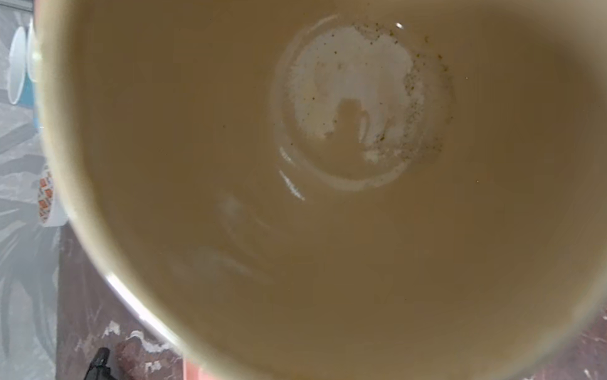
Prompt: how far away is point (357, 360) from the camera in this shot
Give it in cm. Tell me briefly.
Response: The depth is 6.4 cm.

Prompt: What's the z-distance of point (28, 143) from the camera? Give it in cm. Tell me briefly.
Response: It's about 79.0 cm away.

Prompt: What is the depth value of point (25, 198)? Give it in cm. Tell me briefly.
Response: Approximately 78.6 cm.

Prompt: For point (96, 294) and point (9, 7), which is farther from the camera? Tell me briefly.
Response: Point (9, 7) lies farther out.

